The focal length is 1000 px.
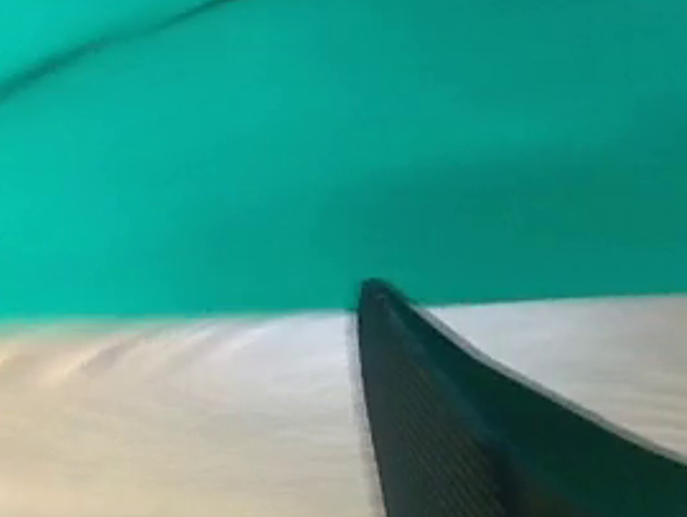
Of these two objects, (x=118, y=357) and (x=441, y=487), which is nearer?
(x=441, y=487)

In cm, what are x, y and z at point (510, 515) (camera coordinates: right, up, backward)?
(1.3, -2.0, -8.5)

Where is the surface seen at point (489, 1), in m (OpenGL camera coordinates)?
(0.028, 0.050, -0.195)

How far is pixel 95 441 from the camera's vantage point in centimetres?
27.4

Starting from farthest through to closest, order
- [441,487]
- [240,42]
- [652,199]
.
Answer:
[240,42] > [652,199] > [441,487]

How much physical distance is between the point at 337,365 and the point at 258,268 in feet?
0.094

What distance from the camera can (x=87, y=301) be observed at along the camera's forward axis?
0.851 feet

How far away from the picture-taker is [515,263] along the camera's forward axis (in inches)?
8.27

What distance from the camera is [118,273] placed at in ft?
0.828

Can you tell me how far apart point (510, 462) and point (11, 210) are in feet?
0.669

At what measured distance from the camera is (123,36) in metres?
0.230

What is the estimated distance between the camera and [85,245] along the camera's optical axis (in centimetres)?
25.4

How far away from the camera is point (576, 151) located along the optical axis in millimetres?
198

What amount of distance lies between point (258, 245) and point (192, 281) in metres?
0.022

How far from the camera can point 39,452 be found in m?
0.285

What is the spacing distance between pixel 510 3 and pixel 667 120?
0.117ft

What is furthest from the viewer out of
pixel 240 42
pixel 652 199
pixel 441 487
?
pixel 240 42

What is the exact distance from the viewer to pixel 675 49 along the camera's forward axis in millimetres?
185

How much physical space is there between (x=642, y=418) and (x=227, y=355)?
0.309 feet

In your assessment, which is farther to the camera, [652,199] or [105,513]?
[105,513]

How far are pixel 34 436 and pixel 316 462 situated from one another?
91 mm

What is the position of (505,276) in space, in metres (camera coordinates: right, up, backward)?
(0.032, -0.003, -0.211)
